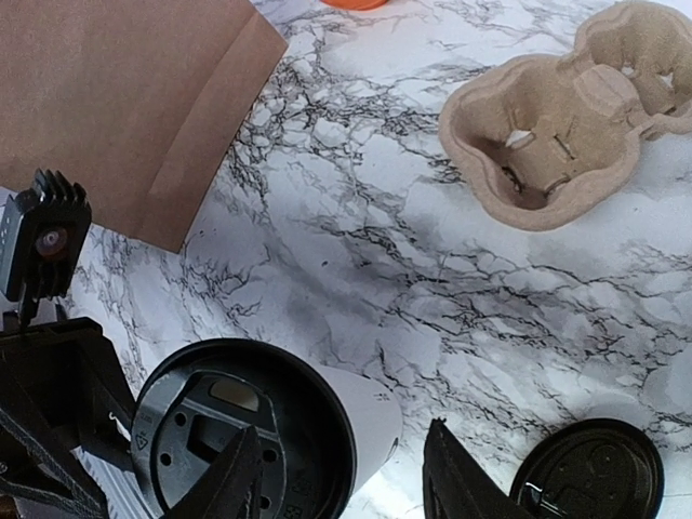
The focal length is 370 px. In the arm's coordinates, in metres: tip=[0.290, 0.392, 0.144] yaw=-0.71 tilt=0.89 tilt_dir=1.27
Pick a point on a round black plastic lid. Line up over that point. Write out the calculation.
Round black plastic lid: pixel (597, 469)
Spot straight below the gripper: (438, 407)
Offset right in the image: about 0.094 m
Offset up in the image: about -0.047 m
Image right, in the arm's axes = (cos(yaw), sin(yaw)) = (cos(-0.71), sin(-0.71)) = (0.758, -0.652)
Image up, in the arm's axes = (-sin(yaw), cos(yaw)) = (0.652, 0.758)
Move = offset right * image right + offset up * image up = 0.094 * (0.758, -0.652) + (-0.047) * (0.652, 0.758) = (0.041, -0.097) m
Target = tip + move = (0.290, 0.392) + (0.041, -0.097) = (0.331, 0.295) m
Length of the move = sqrt(0.041^2 + (-0.097)^2) = 0.105 m
Already lined up (within 0.02 m)? 0.105 >= 0.02, so no
